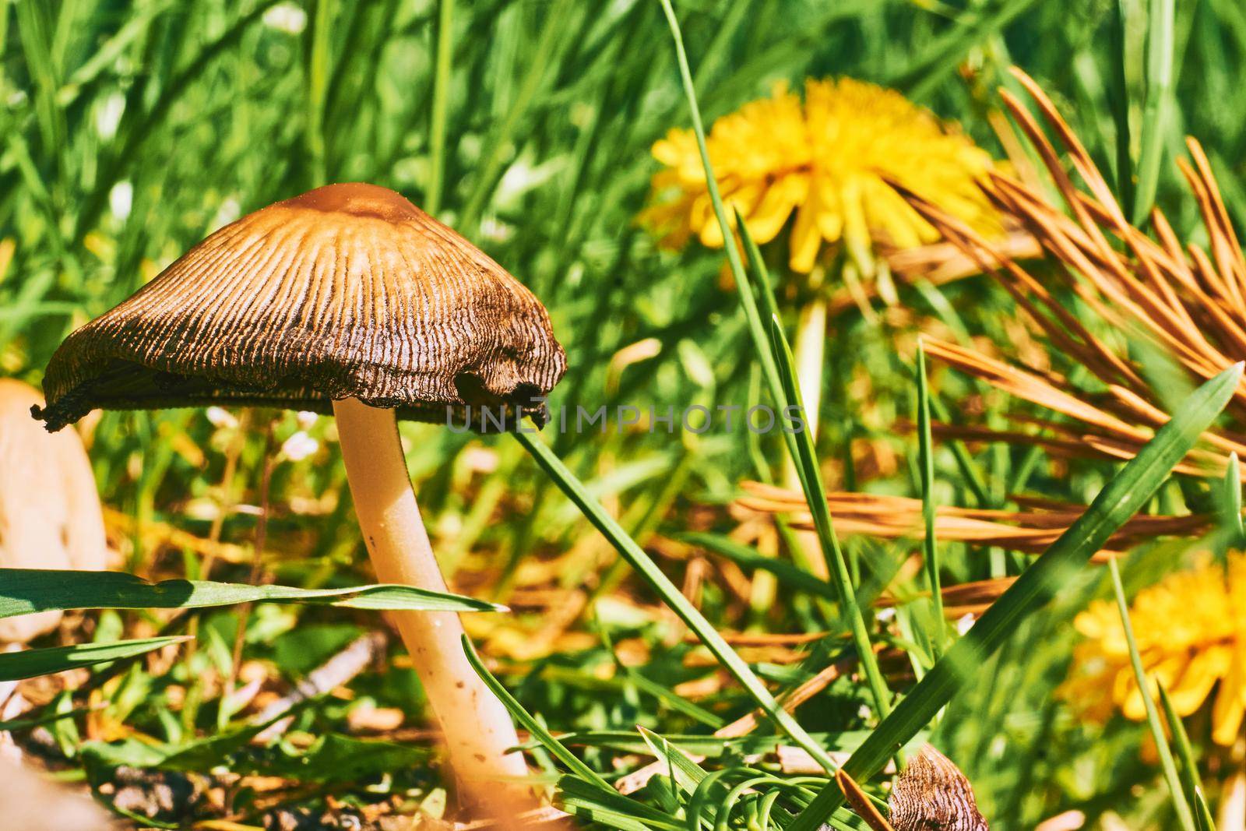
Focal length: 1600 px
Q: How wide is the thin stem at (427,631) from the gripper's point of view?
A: 0.6 cm.
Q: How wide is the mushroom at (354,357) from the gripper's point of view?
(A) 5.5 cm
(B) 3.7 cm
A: (A) 5.5 cm
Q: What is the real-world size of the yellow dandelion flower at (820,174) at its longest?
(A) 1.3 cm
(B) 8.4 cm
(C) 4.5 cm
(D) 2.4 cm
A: (C) 4.5 cm
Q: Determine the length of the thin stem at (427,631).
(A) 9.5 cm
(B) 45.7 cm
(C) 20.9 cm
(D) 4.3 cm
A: (D) 4.3 cm
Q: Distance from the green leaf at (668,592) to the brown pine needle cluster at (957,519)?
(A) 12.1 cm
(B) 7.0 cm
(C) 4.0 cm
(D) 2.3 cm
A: (C) 4.0 cm
